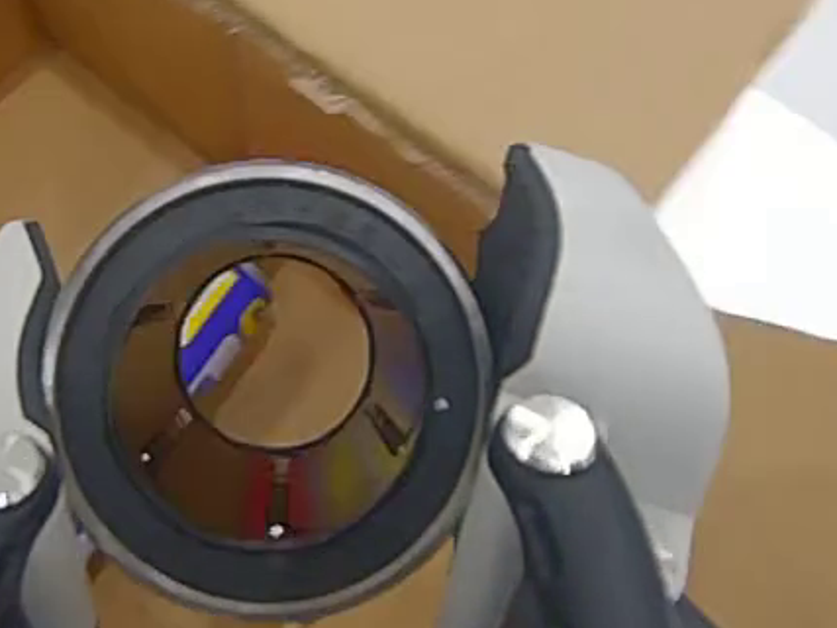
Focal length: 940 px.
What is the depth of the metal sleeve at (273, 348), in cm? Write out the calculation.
True size ≈ 4.9 cm
Opposite edges: (273, 159), (273, 619)
Size in the image = 619 - 159 = 460 px
Distance from the camera = focal length · true size / size in the image = 940 · 4.9 / 460 = 10.0 cm
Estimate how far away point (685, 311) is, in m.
0.10
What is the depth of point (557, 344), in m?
0.09
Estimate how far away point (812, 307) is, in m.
0.45
